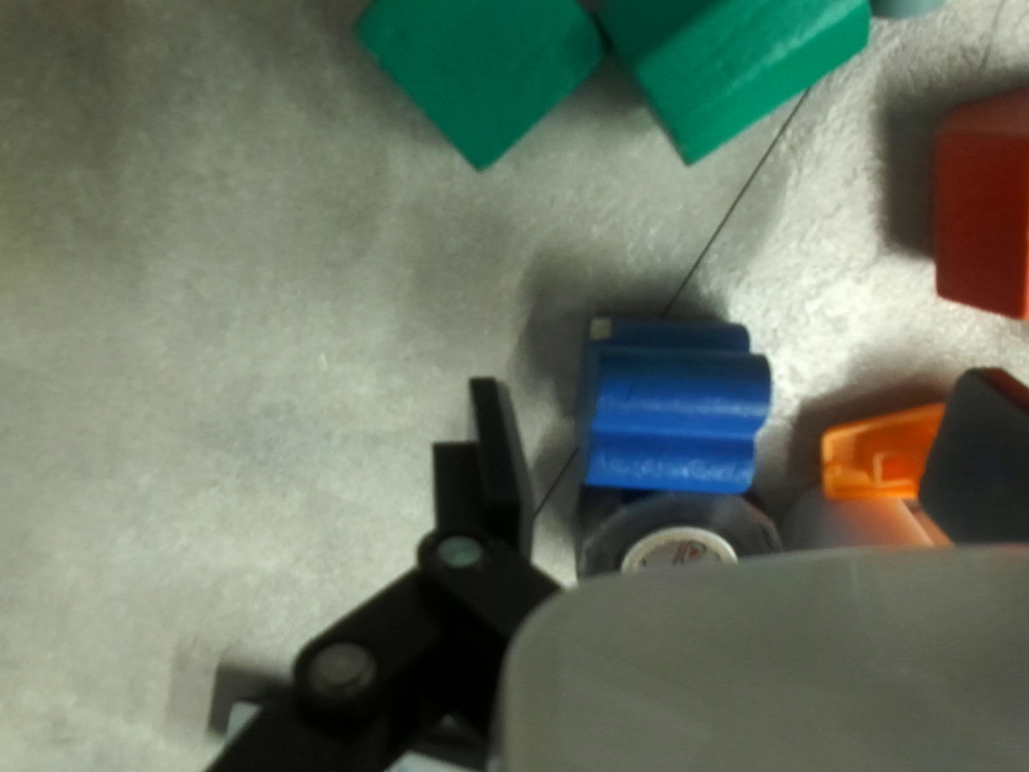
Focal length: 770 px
Hey, how wide's the blue block seen at x=674, y=392? (in millimeters)

roughly 43 mm

Tell me the distance from the viewpoint to the blue block seen at x=674, y=392. (in millimeters)

roughly 179 mm

